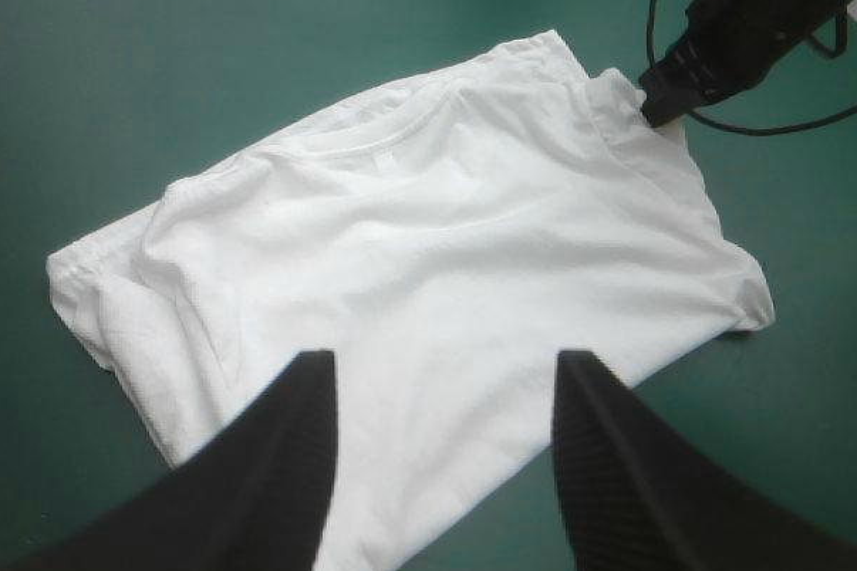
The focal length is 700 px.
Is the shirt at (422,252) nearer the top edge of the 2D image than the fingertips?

yes

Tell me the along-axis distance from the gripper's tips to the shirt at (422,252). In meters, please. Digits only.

0.359

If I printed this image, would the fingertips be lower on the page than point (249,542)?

no

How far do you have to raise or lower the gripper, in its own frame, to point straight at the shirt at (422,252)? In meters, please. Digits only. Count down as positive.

0.131

